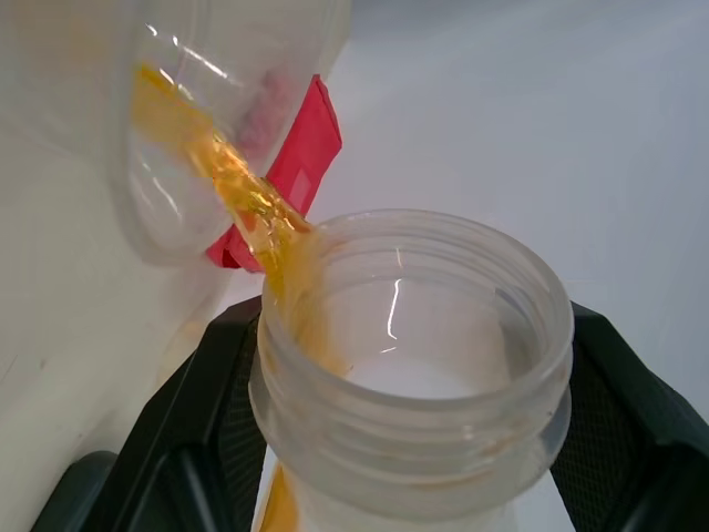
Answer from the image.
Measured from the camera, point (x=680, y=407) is 6 centimeters away.
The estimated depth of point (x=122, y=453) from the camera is 6 centimeters.
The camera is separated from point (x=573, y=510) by 7 centimeters.
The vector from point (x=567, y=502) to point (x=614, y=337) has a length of 3 centimeters.
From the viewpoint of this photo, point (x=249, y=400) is 7 centimeters away.
